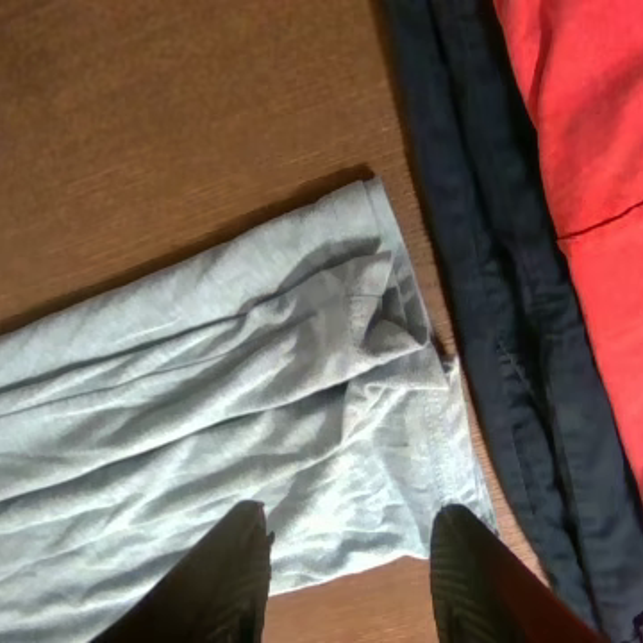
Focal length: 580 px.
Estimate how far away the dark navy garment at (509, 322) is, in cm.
25.1
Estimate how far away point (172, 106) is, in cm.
24.3
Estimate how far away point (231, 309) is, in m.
0.267
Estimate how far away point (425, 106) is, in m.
0.234
